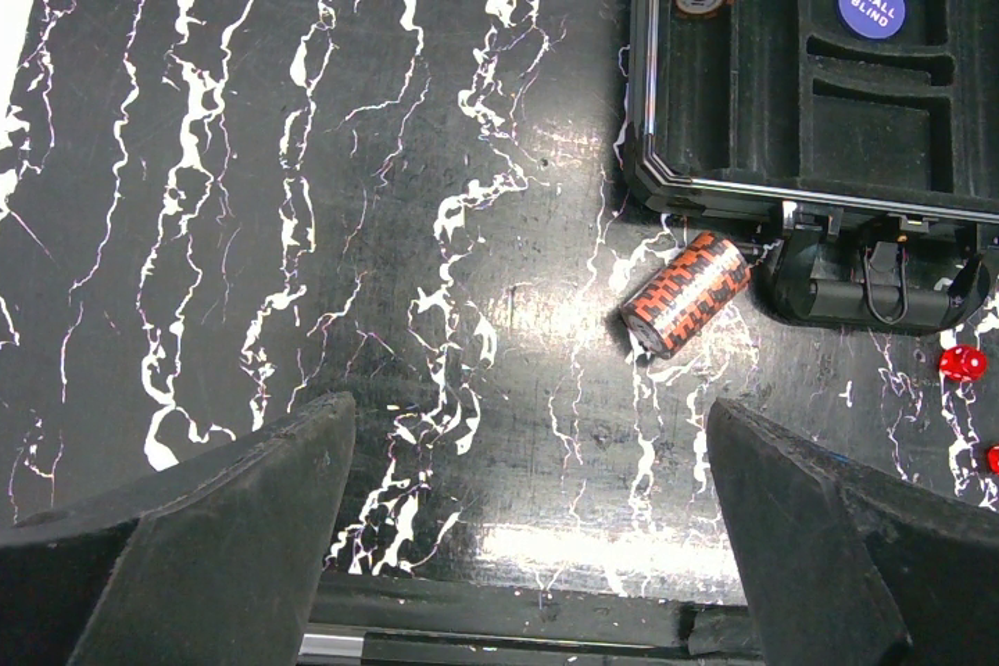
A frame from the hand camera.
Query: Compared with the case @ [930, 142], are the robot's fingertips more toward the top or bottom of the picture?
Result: bottom
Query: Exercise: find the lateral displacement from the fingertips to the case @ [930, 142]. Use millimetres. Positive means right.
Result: 259
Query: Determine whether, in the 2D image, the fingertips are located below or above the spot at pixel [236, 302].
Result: below
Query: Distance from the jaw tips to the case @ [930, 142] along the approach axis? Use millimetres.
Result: 264
